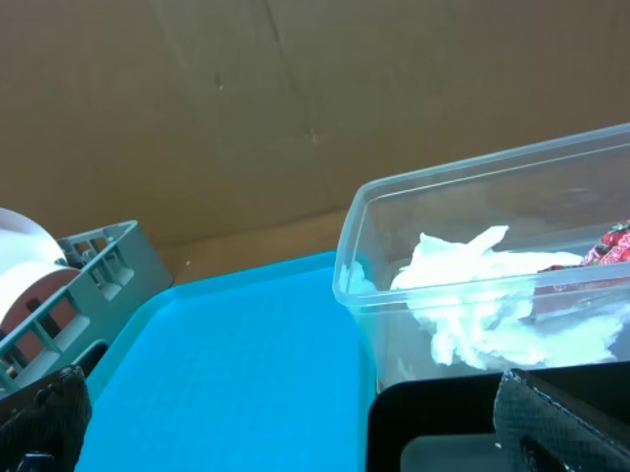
**Question:** Compare the depth of the point at (x=160, y=386) and the point at (x=541, y=41). Which is farther?
[1] the point at (x=541, y=41)
[2] the point at (x=160, y=386)
**Answer:** 1

**Question:** Does the camera see the point at (x=407, y=87) at a greater distance than the point at (x=4, y=443)?
[1] Yes
[2] No
**Answer:** 1

**Question:** How far does the camera sit from the point at (x=256, y=160)?
[1] 15 inches
[2] 25 inches
[3] 67 inches
[4] 41 inches
**Answer:** 2

